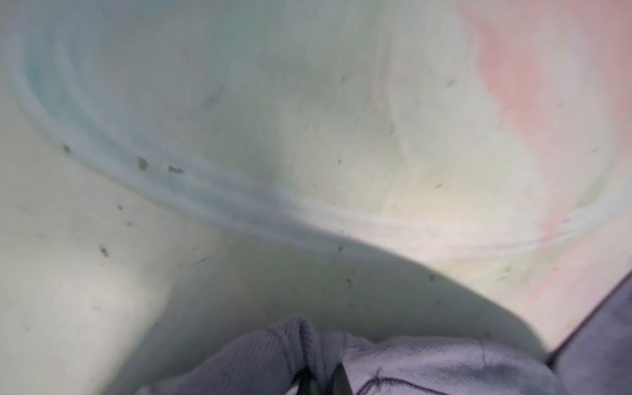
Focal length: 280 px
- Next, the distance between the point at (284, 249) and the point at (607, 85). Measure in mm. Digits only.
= 161
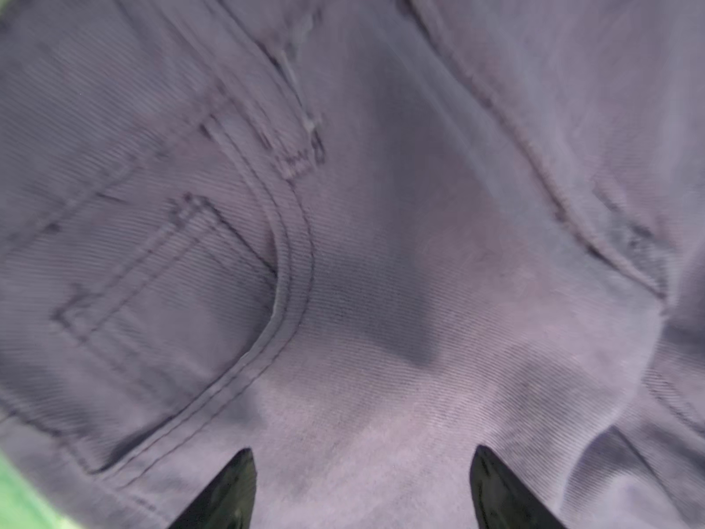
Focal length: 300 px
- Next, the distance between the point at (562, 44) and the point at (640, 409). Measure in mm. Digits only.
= 150
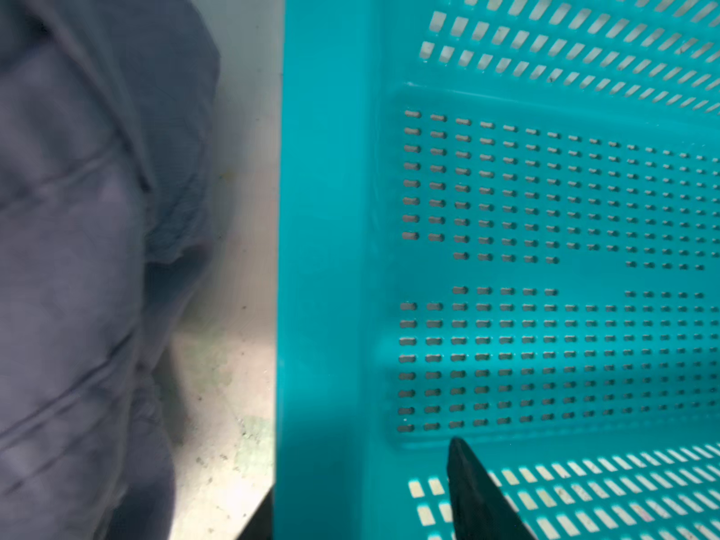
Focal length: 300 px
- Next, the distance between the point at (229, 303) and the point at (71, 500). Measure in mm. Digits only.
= 91
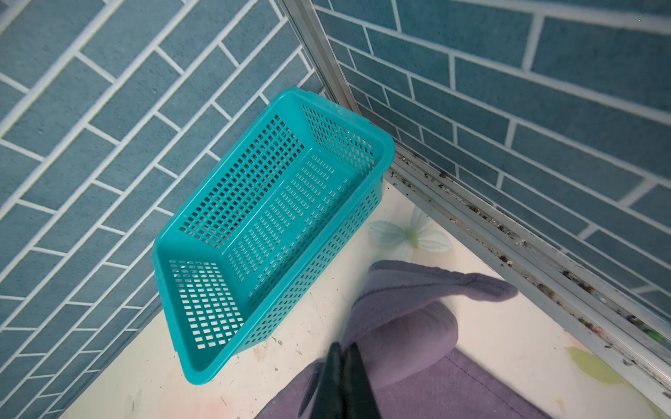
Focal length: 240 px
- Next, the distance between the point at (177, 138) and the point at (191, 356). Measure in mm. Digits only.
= 286
